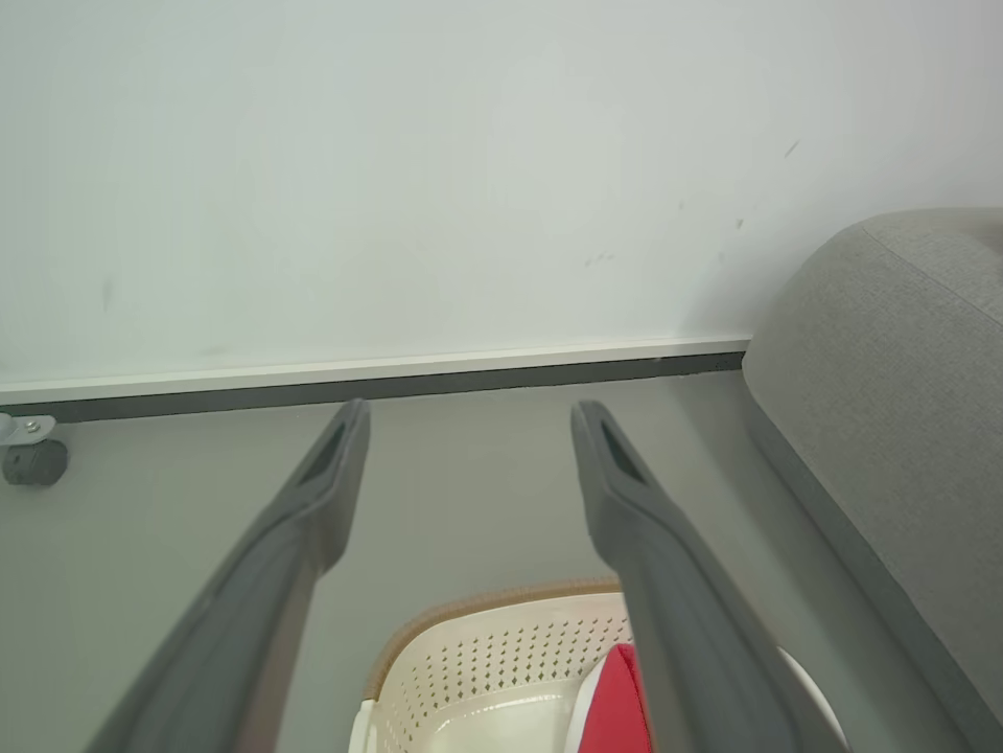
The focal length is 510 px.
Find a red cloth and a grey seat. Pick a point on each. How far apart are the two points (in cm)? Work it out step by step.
Red cloth: pixel (617, 717), depth ≈ 40.8 cm
Grey seat: pixel (942, 378), depth ≈ 40.6 cm
Difference in the image plane ≈ 39.1 cm
Depth difference = 40.8 − 40.6 = 0.2 cm
Total distance = √(difference in the image plane² + depth difference²) = √(39.1² + 0.2²) = 39.1 cm
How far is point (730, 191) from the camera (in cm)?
60.4
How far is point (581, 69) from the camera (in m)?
0.490
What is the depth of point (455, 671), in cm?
42.5
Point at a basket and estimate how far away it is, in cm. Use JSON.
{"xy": [483, 667], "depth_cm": 43.4}
